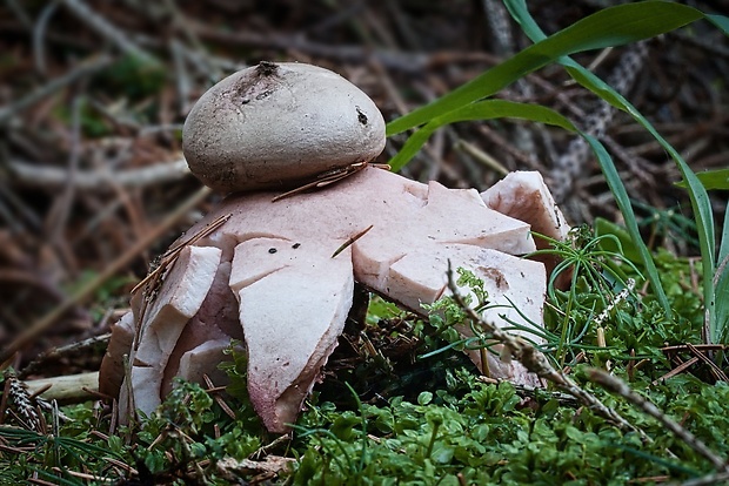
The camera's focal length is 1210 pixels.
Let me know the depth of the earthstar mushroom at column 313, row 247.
In this image, the depth of the earthstar mushroom at column 313, row 247 is roughly 0.251 m.
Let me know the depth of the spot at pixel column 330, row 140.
In this image, the depth of the spot at pixel column 330, row 140 is roughly 0.259 m.
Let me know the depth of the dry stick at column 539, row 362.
In this image, the depth of the dry stick at column 539, row 362 is roughly 0.211 m.
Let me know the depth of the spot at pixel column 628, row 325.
In this image, the depth of the spot at pixel column 628, row 325 is roughly 0.263 m.
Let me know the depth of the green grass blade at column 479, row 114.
In this image, the depth of the green grass blade at column 479, row 114 is roughly 0.303 m.
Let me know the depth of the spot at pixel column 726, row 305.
In this image, the depth of the spot at pixel column 726, row 305 is roughly 0.266 m.
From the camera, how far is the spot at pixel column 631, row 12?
Along the camera's viewing axis, the spot at pixel column 631, row 12 is 0.273 m out.
